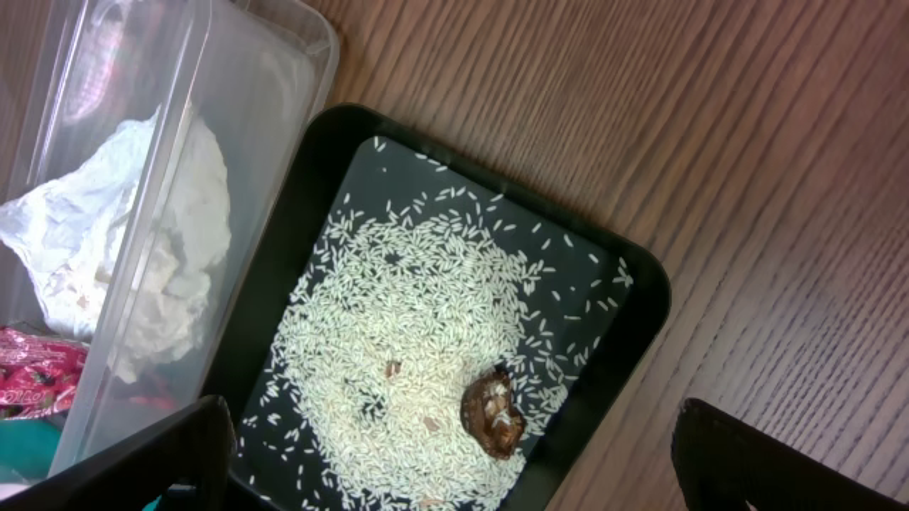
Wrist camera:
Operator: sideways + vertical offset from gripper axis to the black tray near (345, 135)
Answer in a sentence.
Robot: It's 5.7 cm to the left and 2.6 cm up.
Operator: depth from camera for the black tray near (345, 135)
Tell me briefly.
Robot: 24.6 cm, roughly.
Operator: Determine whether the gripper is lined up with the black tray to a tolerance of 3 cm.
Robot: Nope
